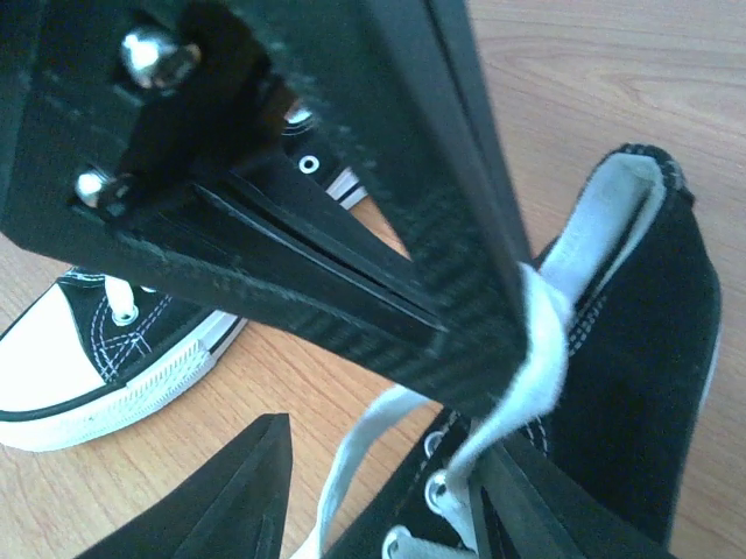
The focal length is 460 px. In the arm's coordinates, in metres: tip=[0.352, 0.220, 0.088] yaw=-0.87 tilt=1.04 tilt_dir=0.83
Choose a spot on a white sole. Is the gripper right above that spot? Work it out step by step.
White sole: at (188, 361)
Spot straight below the gripper: (404, 470)
Gap right in the image ≈ -0.094 m
Gap up in the image ≈ 0.049 m
Image right, in the arm's axes = (cos(yaw), sin(yaw)) = (cos(-0.87), sin(-0.87)) = (0.645, -0.764)
Image up, in the arm's axes = (-sin(yaw), cos(yaw)) = (0.764, 0.645)
Move = gap right × image right + gap up × image up = -0.094 × (0.645, -0.764) + 0.049 × (0.764, 0.645) = (-0.023, 0.103) m
New position = tip + move = (0.352, 0.220) + (-0.023, 0.103) = (0.329, 0.323) m
Length of the move = √((-0.023)² + 0.103²) = 0.106 m
Lined up (within 0.02 m)? 0.106 ≥ 0.02, so no
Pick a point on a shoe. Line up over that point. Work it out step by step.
Shoe: at (631, 264)
Spot straight below the gripper: (404, 470)
Gap right in the image ≈ 0.069 m
Gap up in the image ≈ 0.052 m
Image right, in the arm's axes = (cos(yaw), sin(yaw)) = (cos(-0.87), sin(-0.87)) = (0.645, -0.764)
Image up, in the arm's axes = (-sin(yaw), cos(yaw)) = (0.764, 0.645)
Move = gap right × image right + gap up × image up = 0.069 × (0.645, -0.764) + 0.052 × (0.764, 0.645) = (0.084, -0.019) m
New position = tip + move = (0.352, 0.220) + (0.084, -0.019) = (0.436, 0.201) m
Length of the move = √(0.084² + (-0.019)²) = 0.086 m
Lined up before the move (within 0.02 m)? 0.086 ≥ 0.02, so no
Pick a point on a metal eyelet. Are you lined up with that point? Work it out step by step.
Metal eyelet: at (389, 538)
Spot straight below the gripper: (404, 470)
Gap right in the image ≈ -0.002 m
Gap up in the image ≈ -0.017 m
Image right, in the arm's axes = (cos(yaw), sin(yaw)) = (cos(-0.87), sin(-0.87)) = (0.645, -0.764)
Image up, in the arm's axes = (-sin(yaw), cos(yaw)) = (0.764, 0.645)
Move = gap right × image right + gap up × image up = -0.002 × (0.645, -0.764) + (-0.017) × (0.764, 0.645) = (-0.014, -0.009) m
New position = tip + move = (0.352, 0.220) + (-0.014, -0.009) = (0.338, 0.211) m
Length of the move = √((-0.014)² + (-0.009)²) = 0.017 m
Lined up (within 0.02 m)? 0.017 < 0.02, so yes
